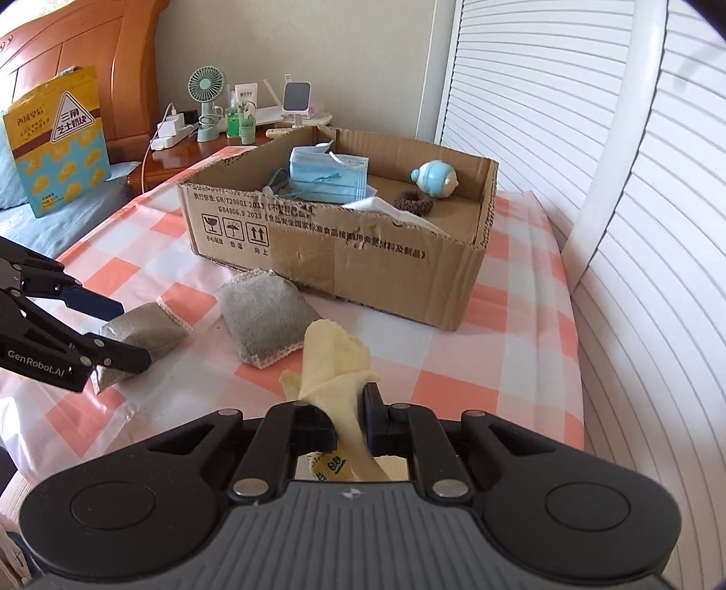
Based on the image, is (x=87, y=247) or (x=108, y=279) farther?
(x=87, y=247)

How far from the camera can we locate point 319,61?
2.666ft

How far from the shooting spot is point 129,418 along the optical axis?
0.577ft

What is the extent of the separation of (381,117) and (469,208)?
2.476ft

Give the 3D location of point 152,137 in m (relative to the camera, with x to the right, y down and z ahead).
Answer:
(-0.553, -0.481, 0.725)

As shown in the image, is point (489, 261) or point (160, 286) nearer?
point (160, 286)

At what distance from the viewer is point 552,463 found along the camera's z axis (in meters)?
0.058

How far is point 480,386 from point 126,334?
9.78 inches

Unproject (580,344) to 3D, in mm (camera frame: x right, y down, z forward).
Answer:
(275, 40, 340)

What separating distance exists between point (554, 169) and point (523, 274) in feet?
0.831

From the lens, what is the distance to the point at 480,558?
0.038 metres

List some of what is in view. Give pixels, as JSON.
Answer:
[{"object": "yellow cloth", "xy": [338, 363]}]

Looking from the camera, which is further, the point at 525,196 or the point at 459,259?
the point at 525,196

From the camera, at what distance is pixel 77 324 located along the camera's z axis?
0.756ft

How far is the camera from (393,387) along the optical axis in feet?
0.699

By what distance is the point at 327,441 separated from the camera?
0.095 metres

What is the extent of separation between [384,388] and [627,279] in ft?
0.914

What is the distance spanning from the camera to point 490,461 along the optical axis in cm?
6.5
